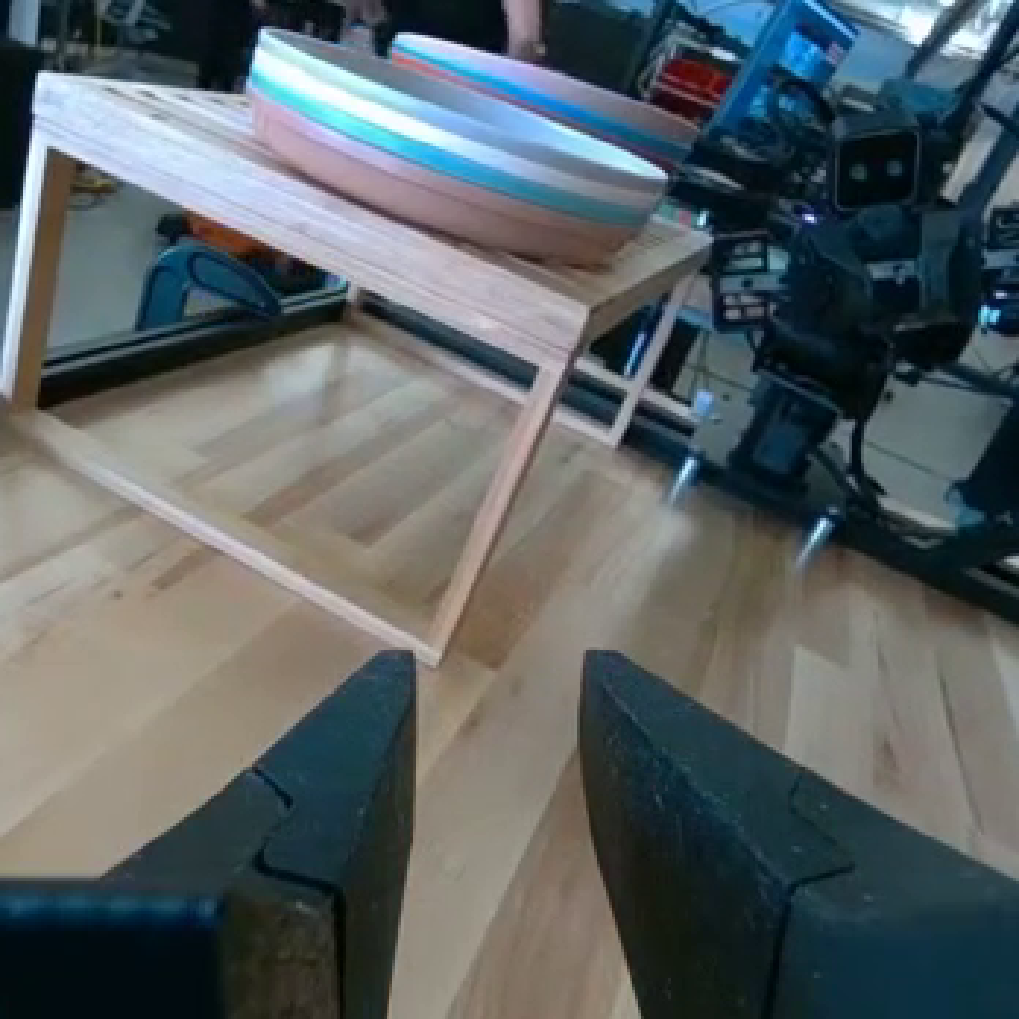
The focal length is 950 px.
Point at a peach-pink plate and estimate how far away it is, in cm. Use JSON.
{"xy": [393, 136], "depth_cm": 33.6}
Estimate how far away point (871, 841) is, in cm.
6.4
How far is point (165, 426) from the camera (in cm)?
53.7
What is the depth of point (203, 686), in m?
0.359
